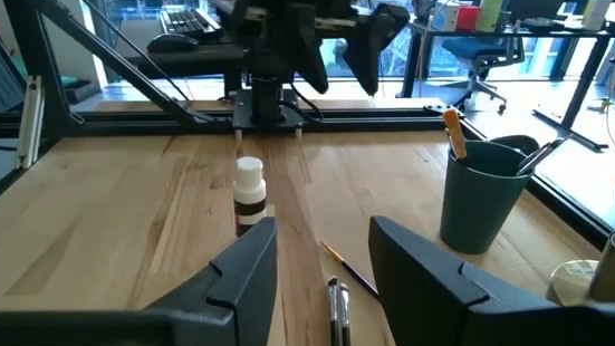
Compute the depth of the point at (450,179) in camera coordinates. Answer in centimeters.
The depth is 38.0 cm.
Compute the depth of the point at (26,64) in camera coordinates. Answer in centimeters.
The depth is 54.5 cm.
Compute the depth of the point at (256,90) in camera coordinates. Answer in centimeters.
The depth is 63.2 cm.
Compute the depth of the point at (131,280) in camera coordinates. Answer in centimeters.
The depth is 34.8 cm.
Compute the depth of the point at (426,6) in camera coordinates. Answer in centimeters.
The depth is 234.7 cm.
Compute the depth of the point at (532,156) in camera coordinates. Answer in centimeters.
The depth is 35.8 cm.
